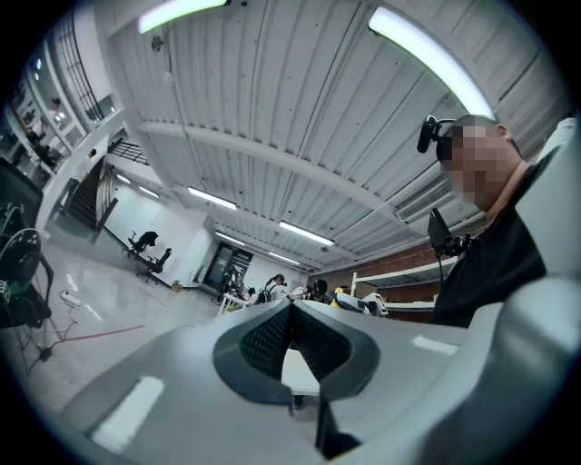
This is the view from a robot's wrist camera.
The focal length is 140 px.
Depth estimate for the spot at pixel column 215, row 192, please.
Approximately 126.6 inches.

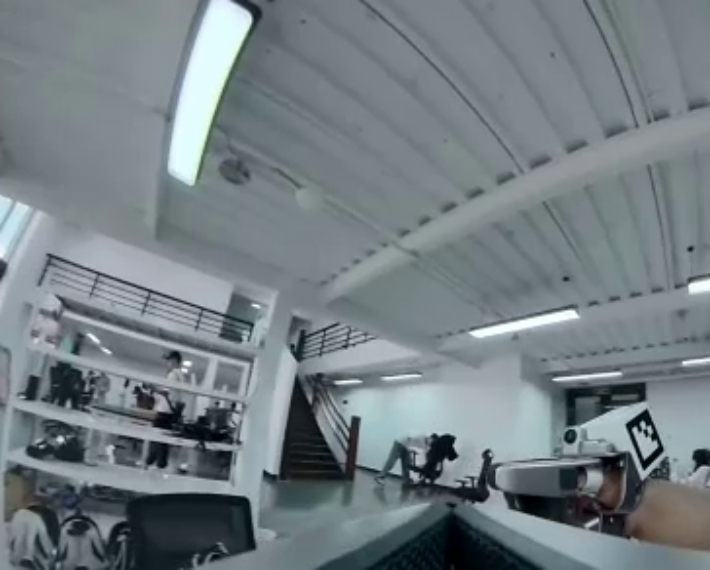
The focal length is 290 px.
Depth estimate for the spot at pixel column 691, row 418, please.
Approximately 91.1 inches.

